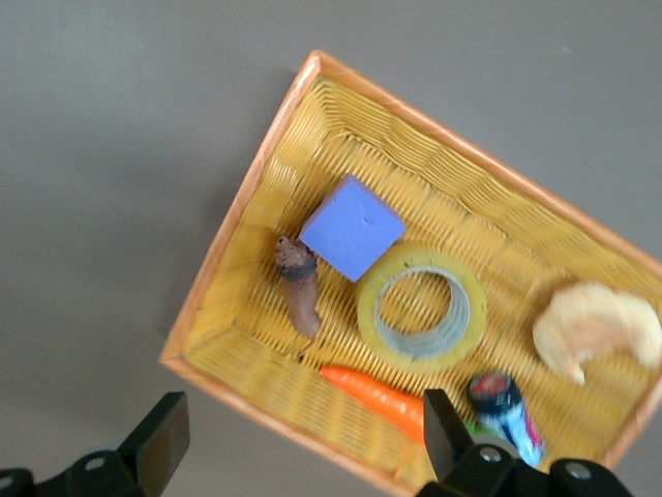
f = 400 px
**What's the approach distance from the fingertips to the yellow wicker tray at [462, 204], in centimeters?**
21.2 centimeters more.

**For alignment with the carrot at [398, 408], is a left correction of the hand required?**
No

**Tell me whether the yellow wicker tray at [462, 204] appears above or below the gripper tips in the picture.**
In the picture, the yellow wicker tray at [462, 204] is above the gripper tips.

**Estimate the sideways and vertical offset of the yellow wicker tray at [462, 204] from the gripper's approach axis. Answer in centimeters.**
You'd move 13.2 centimeters to the right and 7.7 centimeters up.

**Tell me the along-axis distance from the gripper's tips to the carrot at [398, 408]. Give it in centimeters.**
20.9 centimeters or so.

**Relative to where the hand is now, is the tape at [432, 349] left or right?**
It's right for the tape at [432, 349].

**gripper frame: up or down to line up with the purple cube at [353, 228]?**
For pointing at the purple cube at [353, 228], the required vertical shift in the gripper's frame is up.

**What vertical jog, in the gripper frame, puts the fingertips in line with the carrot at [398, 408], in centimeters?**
In the gripper frame, the vertical correction needed to align with the carrot at [398, 408] is 11.8 centimeters down.

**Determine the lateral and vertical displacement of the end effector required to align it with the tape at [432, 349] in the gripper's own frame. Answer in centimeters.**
To center the tape at [432, 349] on the tool axis, the gripper moves 10.2 centimeters to the right and 5.2 centimeters down.

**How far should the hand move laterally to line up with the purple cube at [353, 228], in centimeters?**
Probably 2.8 centimeters to the right.

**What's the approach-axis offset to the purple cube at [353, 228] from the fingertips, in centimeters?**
That'd be 15.9 centimeters.

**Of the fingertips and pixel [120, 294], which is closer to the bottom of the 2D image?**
The fingertips are nearer the bottom of the 2D image than pixel [120, 294].

